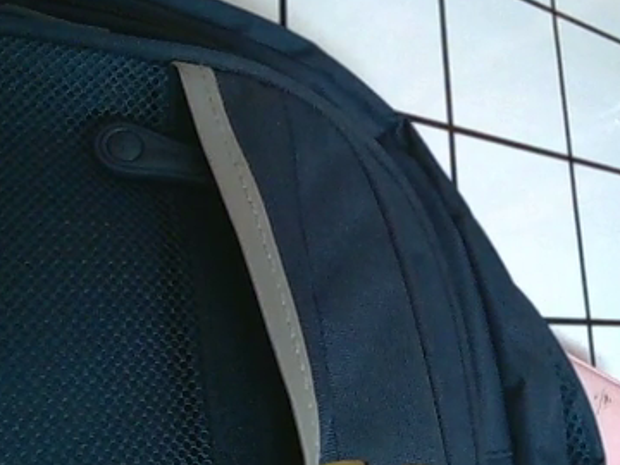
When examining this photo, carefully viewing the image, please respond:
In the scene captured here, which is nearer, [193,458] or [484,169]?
[193,458]

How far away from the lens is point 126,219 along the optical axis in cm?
18.2

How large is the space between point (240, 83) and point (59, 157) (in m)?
0.057

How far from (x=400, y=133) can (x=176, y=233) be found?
134 mm

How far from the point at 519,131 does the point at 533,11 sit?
0.089 m

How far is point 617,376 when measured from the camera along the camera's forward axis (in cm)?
38.7

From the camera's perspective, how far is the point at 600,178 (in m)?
0.421

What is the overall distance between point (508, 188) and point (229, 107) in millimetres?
218

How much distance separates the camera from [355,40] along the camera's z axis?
0.334 meters

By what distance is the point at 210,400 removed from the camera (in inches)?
7.11

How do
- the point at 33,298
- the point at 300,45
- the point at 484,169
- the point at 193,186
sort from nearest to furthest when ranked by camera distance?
the point at 33,298 → the point at 193,186 → the point at 300,45 → the point at 484,169

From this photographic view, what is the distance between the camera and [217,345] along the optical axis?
0.185m

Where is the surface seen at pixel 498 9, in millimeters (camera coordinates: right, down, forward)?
(113, -133, 400)

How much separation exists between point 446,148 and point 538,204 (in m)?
0.072

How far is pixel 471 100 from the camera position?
1.213 ft

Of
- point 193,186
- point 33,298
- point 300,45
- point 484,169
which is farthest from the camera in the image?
point 484,169

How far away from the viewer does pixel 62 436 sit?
0.537 ft

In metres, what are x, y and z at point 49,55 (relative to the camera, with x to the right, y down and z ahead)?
(-0.067, -0.046, 0.183)

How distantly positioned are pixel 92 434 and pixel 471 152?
0.839ft

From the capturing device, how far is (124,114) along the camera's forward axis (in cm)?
18.9

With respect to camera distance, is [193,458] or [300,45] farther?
[300,45]

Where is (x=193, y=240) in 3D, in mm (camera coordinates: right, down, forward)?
(-31, 2, 190)
